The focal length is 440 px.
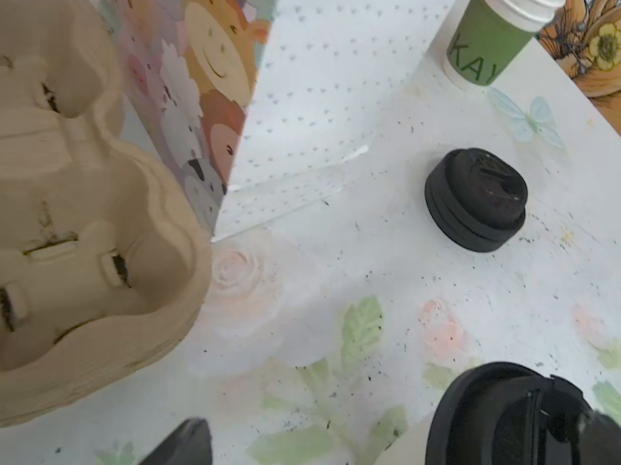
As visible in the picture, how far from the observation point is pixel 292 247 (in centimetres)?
32.1

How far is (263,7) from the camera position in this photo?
17.3 centimetres

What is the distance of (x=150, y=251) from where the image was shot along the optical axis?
0.235 metres

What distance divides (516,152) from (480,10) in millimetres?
147

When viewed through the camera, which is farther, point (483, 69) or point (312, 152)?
point (483, 69)

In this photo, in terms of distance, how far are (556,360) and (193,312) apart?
283mm

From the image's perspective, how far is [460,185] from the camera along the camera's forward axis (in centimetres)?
34.7

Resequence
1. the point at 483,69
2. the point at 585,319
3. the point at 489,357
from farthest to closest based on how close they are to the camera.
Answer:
1. the point at 483,69
2. the point at 585,319
3. the point at 489,357

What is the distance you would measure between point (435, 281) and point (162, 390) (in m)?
0.194

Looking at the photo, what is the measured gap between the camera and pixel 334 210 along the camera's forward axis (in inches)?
13.61

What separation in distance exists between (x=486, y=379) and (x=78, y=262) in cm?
20.3

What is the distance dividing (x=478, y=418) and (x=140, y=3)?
0.843 feet

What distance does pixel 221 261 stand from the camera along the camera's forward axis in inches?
11.89

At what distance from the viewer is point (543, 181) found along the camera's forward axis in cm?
44.3

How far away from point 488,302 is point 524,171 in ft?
0.575

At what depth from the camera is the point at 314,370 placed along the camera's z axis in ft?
0.930

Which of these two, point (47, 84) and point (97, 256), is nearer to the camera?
point (97, 256)

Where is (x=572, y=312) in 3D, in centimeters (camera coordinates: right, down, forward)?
(23.3, 6.8, 36.2)

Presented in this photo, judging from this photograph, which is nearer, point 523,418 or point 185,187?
point 523,418

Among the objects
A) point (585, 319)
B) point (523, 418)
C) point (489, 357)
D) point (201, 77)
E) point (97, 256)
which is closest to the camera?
point (523, 418)

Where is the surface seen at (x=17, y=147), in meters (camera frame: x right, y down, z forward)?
(-0.125, -0.036, 0.223)

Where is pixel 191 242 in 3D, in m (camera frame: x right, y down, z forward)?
(-0.053, 0.003, 0.225)

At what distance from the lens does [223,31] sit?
199 mm
